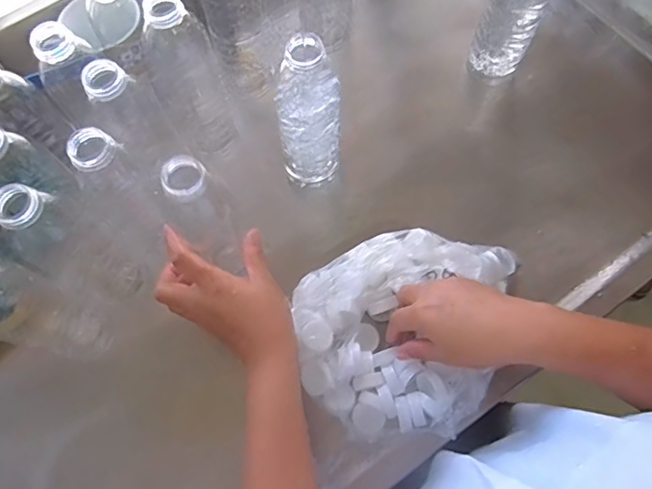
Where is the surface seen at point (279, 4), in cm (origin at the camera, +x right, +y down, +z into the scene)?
(-5.1, -26.4, 57.0)

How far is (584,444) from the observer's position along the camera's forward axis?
323 mm

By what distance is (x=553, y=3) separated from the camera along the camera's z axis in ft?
2.188

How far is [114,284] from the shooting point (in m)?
0.528

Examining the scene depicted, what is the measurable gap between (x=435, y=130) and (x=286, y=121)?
232 millimetres

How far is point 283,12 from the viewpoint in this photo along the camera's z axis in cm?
57.7

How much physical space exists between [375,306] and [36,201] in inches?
12.45

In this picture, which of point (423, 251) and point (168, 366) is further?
point (168, 366)

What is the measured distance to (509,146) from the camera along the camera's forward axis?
24.15 inches

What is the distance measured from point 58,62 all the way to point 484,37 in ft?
1.418

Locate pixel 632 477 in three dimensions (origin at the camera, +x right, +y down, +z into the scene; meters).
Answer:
(0.155, 0.118, 0.265)

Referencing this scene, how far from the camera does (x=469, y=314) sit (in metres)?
0.414

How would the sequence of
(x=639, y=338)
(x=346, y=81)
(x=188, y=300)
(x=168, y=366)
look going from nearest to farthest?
(x=639, y=338)
(x=188, y=300)
(x=168, y=366)
(x=346, y=81)

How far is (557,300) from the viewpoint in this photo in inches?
20.95

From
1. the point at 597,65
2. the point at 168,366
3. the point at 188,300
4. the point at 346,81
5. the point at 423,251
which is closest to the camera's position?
the point at 188,300

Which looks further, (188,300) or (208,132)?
(208,132)

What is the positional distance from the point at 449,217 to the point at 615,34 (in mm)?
339

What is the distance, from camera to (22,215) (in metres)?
0.362

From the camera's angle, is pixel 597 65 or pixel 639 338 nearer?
pixel 639 338

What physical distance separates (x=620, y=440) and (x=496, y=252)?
254 millimetres

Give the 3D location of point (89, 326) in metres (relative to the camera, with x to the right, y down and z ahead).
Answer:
(-0.239, 0.083, 0.525)

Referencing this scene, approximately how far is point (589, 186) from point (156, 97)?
0.497 meters

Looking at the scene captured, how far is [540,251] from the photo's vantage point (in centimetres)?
55.3
